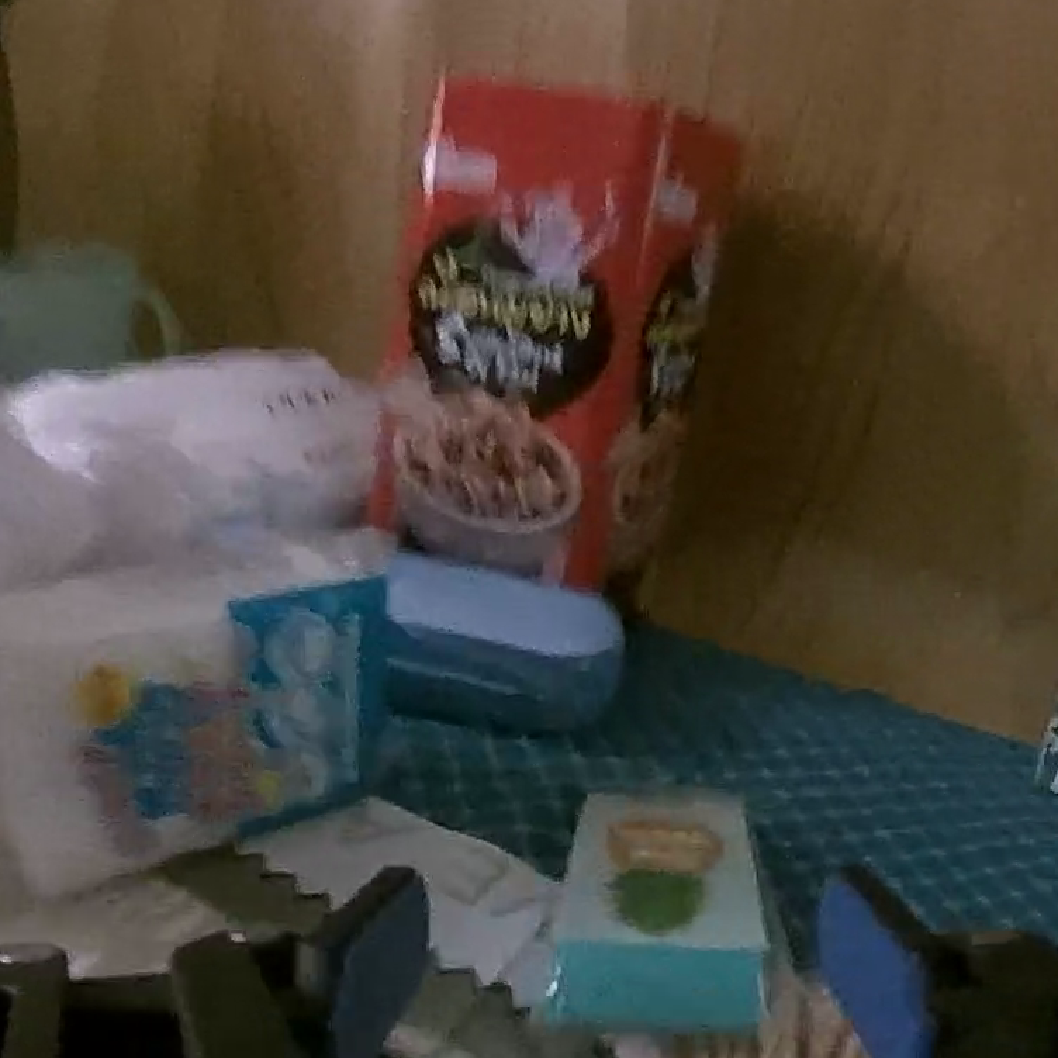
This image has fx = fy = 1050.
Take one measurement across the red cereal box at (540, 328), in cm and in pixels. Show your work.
Real span ~ 10.0 cm
Endpoints: (404, 301), (693, 360)
Apparent span = sqrt((693 - 404)**2 + (360 - 301)**2) = 295 px
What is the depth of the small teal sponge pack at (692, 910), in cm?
20.5
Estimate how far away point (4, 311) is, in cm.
43.5
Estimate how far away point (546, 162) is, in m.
0.295
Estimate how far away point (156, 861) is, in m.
0.216
